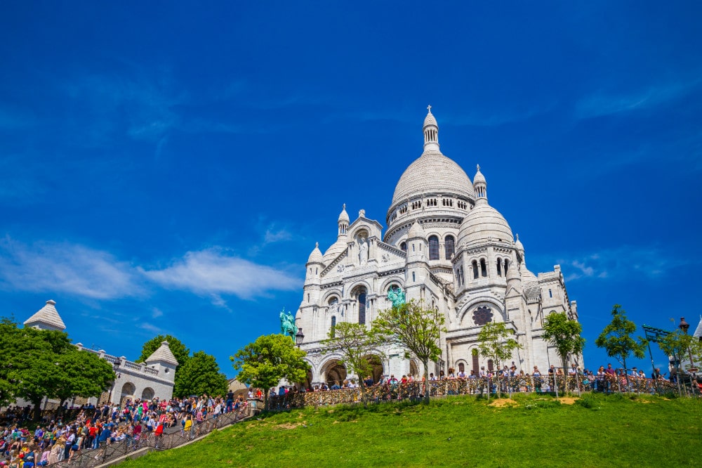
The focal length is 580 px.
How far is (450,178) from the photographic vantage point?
77250 millimetres

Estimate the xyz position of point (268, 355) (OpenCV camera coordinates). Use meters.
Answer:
(-5.74, 8.42, 40.09)

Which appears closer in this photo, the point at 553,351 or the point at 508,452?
the point at 508,452

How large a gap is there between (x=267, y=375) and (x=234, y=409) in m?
3.01

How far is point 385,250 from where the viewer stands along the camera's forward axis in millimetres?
58406

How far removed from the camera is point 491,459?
74.2 ft

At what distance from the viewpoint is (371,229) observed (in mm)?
59625

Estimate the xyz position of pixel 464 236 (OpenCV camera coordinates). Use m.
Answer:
(12.40, 0.27, 63.03)

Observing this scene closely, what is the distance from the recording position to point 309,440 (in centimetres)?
2959

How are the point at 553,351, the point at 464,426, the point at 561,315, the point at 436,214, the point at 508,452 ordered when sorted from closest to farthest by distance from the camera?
the point at 508,452, the point at 464,426, the point at 561,315, the point at 553,351, the point at 436,214

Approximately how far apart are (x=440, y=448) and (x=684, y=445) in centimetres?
959

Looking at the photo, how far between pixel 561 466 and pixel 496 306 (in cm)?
3568

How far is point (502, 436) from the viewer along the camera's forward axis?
2569 cm

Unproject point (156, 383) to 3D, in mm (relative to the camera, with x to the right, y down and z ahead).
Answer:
(-16793, 12906, 49875)

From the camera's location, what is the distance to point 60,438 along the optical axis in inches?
1117

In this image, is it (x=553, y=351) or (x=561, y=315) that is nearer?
(x=561, y=315)

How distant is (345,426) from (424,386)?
6.75 meters

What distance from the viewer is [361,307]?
57.1m

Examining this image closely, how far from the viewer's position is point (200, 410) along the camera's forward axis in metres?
37.2

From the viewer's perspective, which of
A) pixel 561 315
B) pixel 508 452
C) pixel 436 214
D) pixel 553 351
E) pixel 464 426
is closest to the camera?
pixel 508 452

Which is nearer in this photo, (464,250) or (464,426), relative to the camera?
(464,426)

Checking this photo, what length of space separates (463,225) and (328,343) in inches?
920

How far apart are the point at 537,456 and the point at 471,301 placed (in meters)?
35.7
